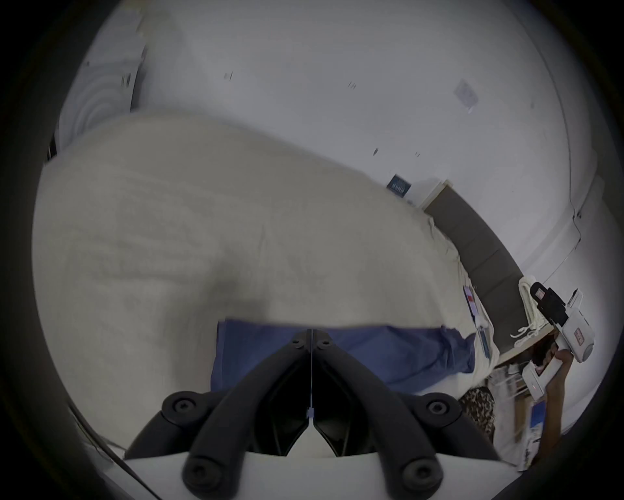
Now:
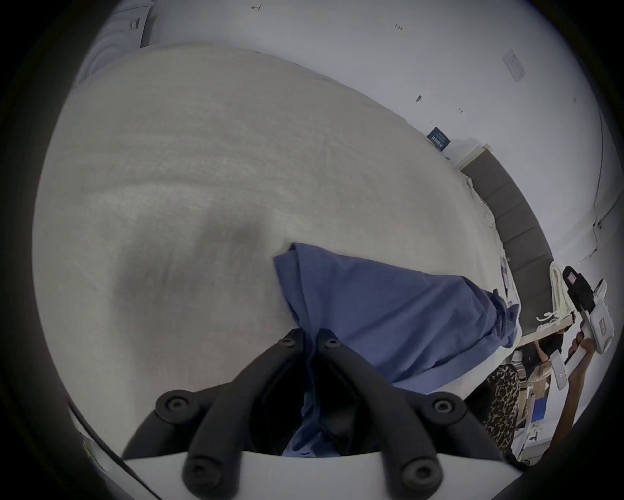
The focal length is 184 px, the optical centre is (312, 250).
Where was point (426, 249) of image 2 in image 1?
[348, 311]
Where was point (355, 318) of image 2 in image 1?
hidden
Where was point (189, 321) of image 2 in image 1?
[178, 363]
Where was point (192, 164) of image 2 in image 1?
[173, 271]
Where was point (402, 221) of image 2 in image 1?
[324, 293]
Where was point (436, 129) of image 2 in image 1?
[395, 176]
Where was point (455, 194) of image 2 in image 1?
[407, 242]
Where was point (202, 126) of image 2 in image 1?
[177, 236]
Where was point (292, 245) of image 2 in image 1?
[232, 323]
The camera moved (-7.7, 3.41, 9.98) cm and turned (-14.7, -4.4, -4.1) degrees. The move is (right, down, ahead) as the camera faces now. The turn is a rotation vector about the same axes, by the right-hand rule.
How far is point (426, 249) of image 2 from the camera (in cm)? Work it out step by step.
Same point in image 1: (348, 311)
Lens distortion: too large to triangulate
Estimated depth ≈ 23.2 cm
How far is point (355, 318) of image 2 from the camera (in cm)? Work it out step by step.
Same point in image 1: hidden, so can't triangulate
Estimated depth ≈ 14.1 cm
